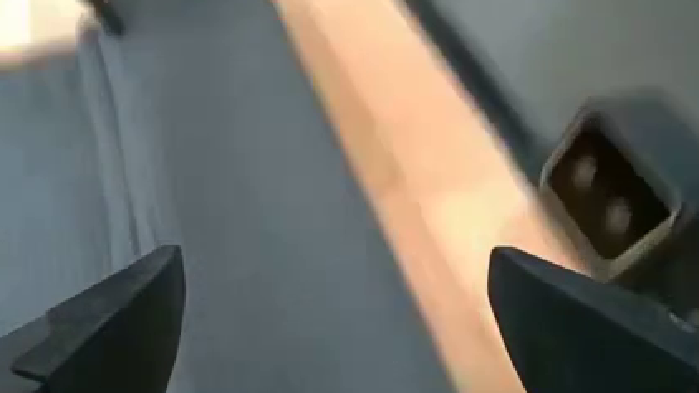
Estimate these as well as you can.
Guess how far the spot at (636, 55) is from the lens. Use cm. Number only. 114.7
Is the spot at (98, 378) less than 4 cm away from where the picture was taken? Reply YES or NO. NO
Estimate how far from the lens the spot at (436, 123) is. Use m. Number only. 0.245
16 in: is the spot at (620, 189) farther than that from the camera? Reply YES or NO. NO
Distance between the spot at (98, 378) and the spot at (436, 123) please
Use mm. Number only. 200
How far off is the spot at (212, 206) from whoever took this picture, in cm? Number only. 21.4
